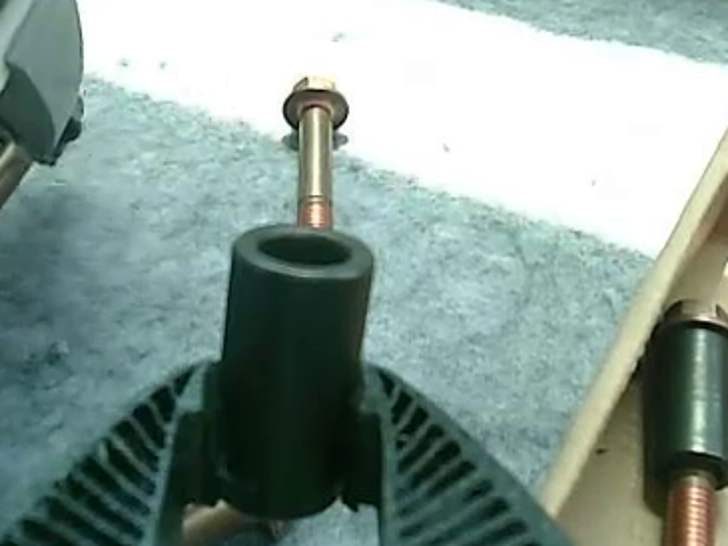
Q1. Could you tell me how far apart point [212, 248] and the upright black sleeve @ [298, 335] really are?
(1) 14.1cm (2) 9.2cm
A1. (1)

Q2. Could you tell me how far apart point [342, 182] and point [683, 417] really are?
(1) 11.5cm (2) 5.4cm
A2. (1)

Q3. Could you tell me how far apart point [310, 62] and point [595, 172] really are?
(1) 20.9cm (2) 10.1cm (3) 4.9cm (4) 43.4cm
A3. (2)

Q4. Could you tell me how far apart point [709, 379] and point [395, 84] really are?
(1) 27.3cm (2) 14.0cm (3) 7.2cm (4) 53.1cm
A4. (2)

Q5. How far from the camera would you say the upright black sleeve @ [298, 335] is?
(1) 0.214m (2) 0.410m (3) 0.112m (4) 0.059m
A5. (3)

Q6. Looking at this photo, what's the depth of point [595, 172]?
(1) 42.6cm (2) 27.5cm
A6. (2)

